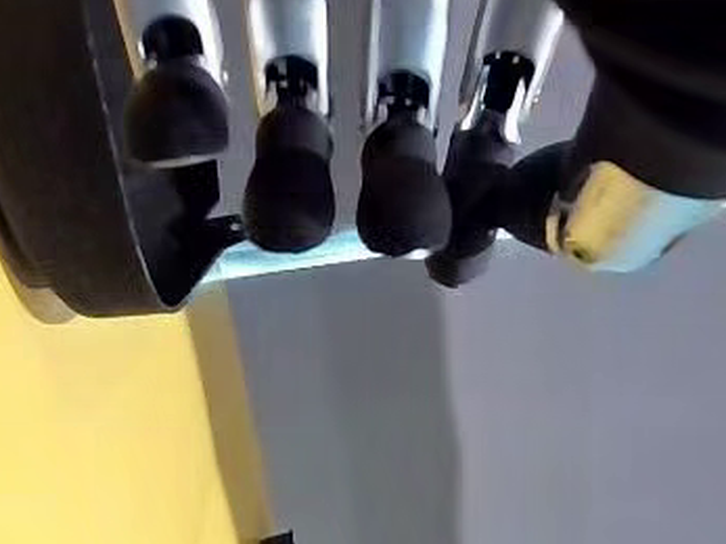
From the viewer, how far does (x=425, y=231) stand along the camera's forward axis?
0.12m

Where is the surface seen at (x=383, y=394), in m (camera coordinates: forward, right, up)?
(0.873, 0.028, -0.165)

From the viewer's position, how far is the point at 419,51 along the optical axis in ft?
0.44

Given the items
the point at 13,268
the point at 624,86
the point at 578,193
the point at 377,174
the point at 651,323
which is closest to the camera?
the point at 624,86

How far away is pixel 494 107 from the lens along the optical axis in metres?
0.14

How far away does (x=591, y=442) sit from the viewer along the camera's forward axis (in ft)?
2.98

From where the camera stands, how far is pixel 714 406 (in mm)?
898

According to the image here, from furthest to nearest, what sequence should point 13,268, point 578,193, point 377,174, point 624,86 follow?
point 13,268 > point 377,174 > point 578,193 > point 624,86

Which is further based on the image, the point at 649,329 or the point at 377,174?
the point at 649,329

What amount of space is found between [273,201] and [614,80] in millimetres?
68

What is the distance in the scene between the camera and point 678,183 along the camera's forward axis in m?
0.08

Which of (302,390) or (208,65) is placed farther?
(302,390)

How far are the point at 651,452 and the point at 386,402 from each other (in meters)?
0.38

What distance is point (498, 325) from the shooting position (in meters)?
0.85

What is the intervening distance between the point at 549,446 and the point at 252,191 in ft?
2.85

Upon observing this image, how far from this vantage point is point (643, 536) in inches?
37.72

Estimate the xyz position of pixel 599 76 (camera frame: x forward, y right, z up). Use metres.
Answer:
(0.072, 0.025, 0.021)

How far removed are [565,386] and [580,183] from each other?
841 millimetres

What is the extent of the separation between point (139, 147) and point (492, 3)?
0.249 ft

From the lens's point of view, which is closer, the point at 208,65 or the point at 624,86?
the point at 624,86

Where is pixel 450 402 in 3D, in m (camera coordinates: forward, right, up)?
(0.881, 0.119, -0.178)

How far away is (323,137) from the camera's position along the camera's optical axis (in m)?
0.14
